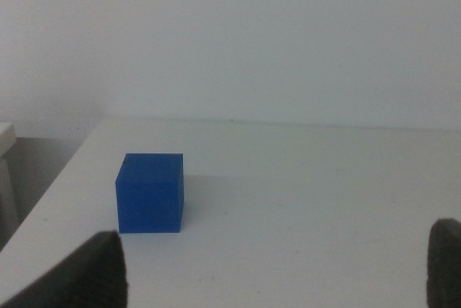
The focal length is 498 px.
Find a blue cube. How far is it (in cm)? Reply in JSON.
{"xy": [150, 192], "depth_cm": 41.8}
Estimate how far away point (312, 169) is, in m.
0.558
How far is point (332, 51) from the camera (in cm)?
61.4
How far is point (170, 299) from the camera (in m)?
0.370
